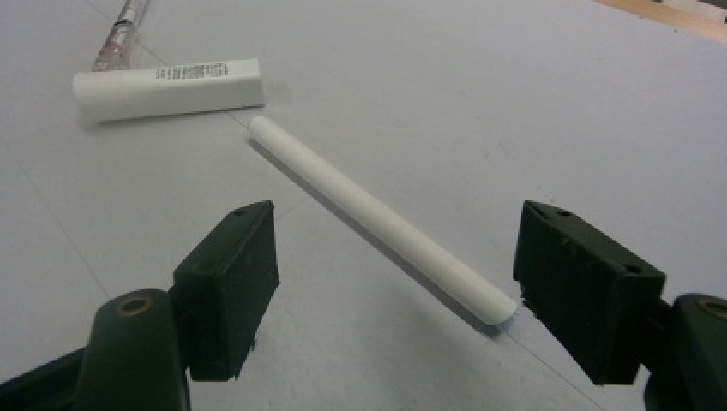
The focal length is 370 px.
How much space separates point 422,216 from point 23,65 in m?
0.255

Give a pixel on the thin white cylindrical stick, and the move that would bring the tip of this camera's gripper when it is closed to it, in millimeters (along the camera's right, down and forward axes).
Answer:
(378, 214), offset (-3, -2, 41)

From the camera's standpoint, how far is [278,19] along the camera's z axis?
269mm

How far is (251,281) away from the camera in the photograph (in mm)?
80

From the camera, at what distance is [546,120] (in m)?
0.208

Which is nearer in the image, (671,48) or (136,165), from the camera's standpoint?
(136,165)

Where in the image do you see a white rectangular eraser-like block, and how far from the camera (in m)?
(167,86), 0.185 m

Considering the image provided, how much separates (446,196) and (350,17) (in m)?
0.175

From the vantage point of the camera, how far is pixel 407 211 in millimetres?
166

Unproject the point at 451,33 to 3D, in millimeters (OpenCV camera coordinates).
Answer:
(63, -123, 265)

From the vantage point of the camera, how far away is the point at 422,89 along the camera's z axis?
0.222 m

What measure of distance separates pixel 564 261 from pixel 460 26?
0.241 metres

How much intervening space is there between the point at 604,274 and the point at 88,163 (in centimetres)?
21.0

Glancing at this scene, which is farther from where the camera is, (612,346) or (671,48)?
(671,48)

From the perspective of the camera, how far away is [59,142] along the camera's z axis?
0.607ft

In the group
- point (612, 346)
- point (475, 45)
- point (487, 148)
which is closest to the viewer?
point (612, 346)

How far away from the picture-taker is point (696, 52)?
0.260 m

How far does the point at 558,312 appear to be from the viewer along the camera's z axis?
0.082 metres

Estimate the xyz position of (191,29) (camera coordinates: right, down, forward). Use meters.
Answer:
(-0.119, -0.122, 0.258)
